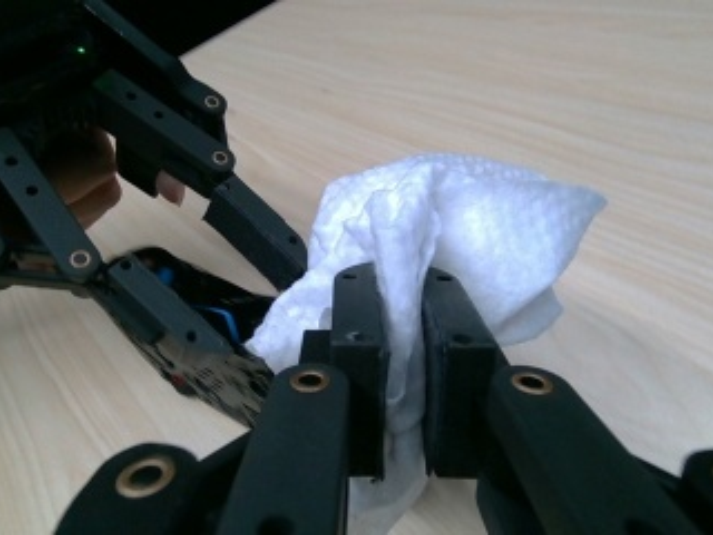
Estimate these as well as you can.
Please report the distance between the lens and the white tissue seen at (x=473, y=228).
around 10.3 centimetres
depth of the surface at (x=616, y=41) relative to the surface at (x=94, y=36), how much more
around 18.3 centimetres
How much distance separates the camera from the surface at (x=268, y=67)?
around 44.1 centimetres
